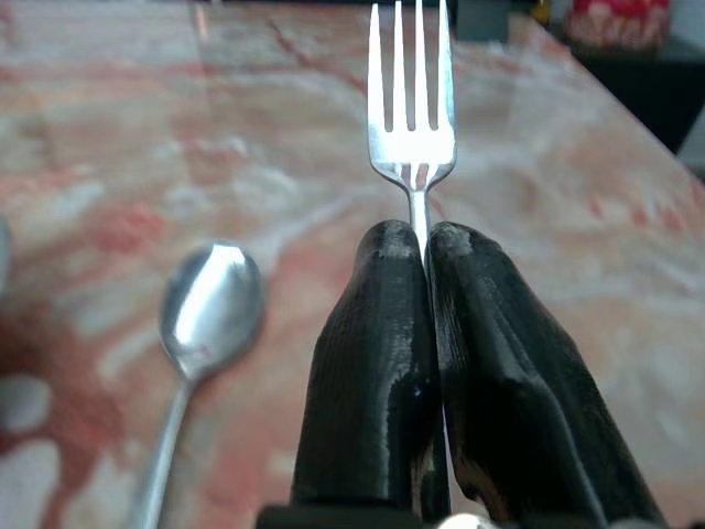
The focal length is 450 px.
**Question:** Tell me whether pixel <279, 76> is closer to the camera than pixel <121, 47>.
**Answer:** yes

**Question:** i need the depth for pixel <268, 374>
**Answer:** 16.5 cm

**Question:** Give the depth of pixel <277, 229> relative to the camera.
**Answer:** 23.5 cm

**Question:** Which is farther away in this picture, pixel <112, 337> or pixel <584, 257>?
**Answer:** pixel <584, 257>

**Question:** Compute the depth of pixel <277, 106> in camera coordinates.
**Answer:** 36.8 cm

